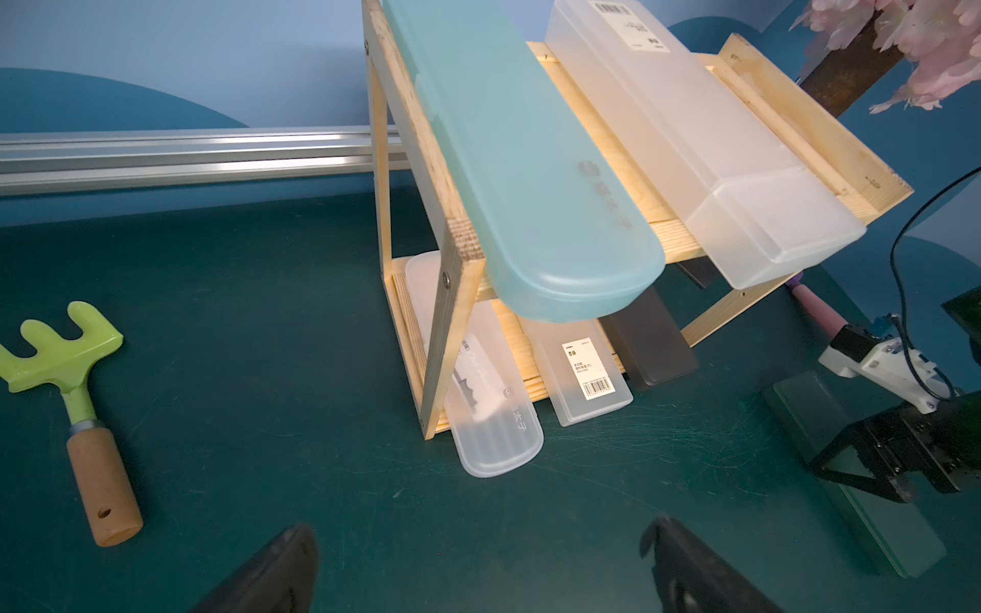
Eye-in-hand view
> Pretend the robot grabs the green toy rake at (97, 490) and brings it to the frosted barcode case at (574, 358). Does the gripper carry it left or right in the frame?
Right
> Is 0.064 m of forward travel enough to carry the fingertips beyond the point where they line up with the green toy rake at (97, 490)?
Nope
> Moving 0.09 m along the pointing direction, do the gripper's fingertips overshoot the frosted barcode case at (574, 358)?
Nope
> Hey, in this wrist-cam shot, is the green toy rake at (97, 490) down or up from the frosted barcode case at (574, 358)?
Down
